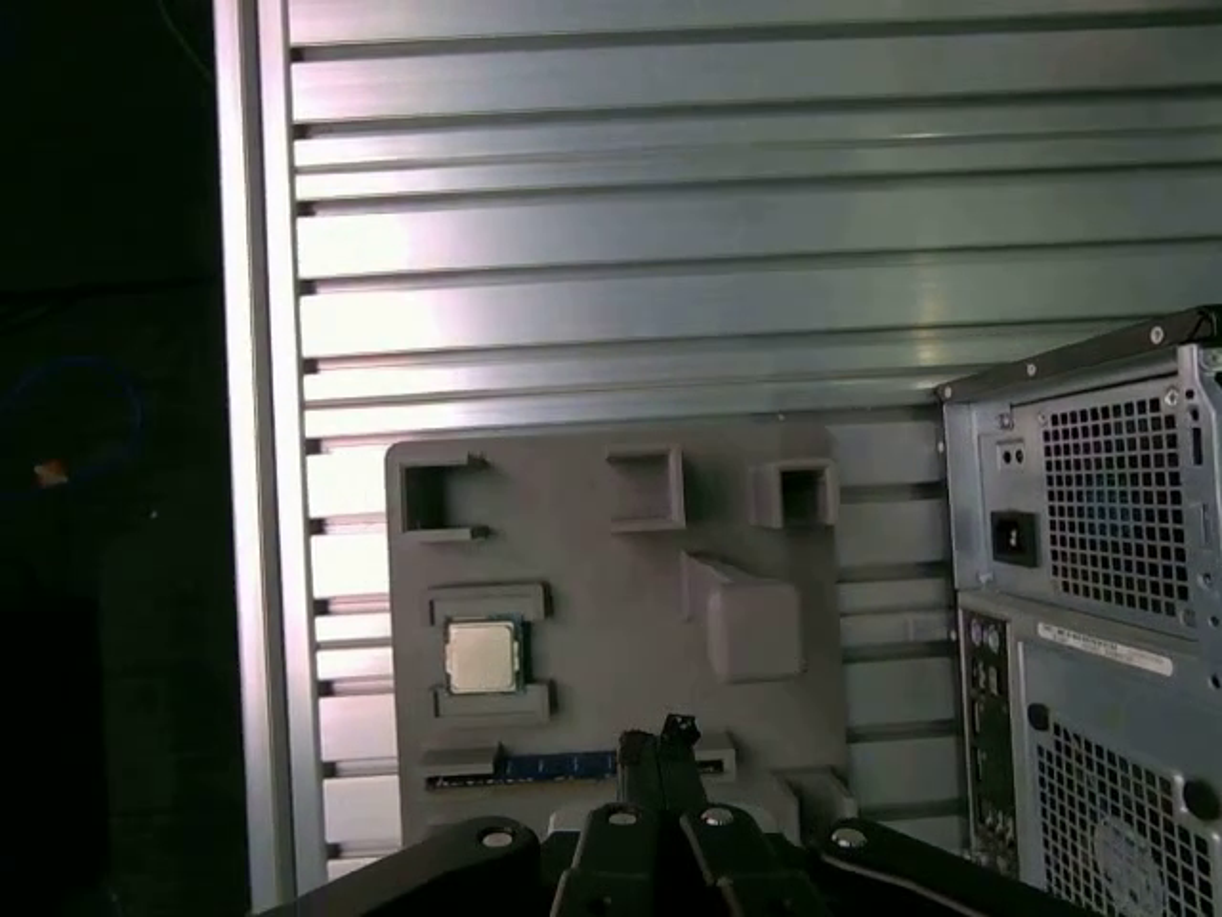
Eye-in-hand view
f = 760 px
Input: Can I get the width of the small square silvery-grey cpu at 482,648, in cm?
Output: about 3.5 centimetres
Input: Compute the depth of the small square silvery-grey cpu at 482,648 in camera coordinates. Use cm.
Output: about 35.5 centimetres
